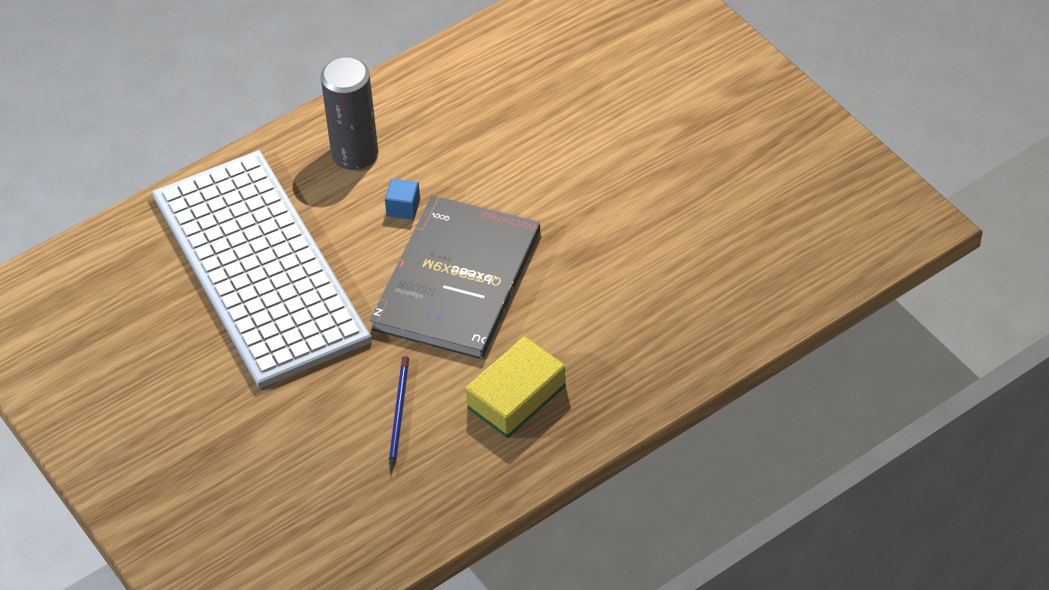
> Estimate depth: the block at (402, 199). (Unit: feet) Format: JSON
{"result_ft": 8.5}
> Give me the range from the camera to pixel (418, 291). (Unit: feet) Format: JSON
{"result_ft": 8.3}
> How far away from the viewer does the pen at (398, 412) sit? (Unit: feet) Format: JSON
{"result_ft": 8.0}
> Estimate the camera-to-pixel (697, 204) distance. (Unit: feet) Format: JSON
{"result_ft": 8.6}
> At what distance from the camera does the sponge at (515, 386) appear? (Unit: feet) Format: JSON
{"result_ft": 8.0}
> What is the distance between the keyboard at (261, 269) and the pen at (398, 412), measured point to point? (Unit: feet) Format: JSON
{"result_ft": 0.8}
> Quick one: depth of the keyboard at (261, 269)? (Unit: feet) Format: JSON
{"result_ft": 8.4}
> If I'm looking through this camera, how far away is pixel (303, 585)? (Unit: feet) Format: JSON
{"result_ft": 7.6}
